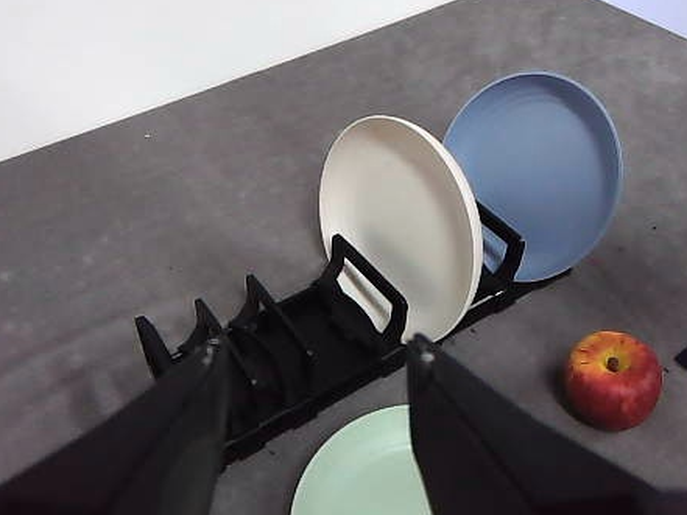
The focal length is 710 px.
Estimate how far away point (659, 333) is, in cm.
64.7
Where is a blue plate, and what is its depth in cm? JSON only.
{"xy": [533, 142], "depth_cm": 67.8}
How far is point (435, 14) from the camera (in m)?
1.10
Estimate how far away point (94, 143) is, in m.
0.89
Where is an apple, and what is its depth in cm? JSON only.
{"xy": [613, 375], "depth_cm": 55.1}
